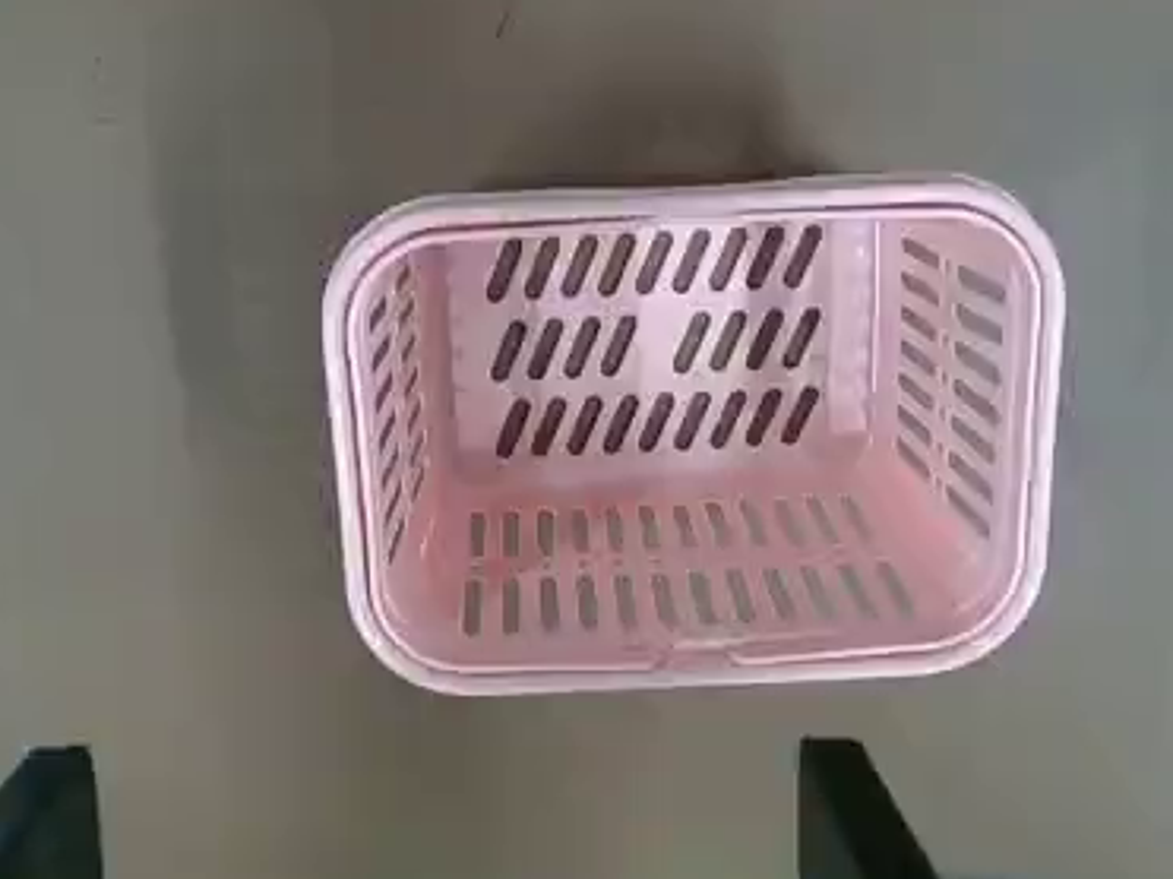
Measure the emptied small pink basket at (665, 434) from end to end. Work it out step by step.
Physical size ≈ 27.1 cm
Edge pixels: (336, 453), (1049, 417)
Apparent size = √((1049 − 336)² + (453 − 417)²) = 714 px
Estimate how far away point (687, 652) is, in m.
0.485
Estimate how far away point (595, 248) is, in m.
0.596
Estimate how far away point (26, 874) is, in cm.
12.2
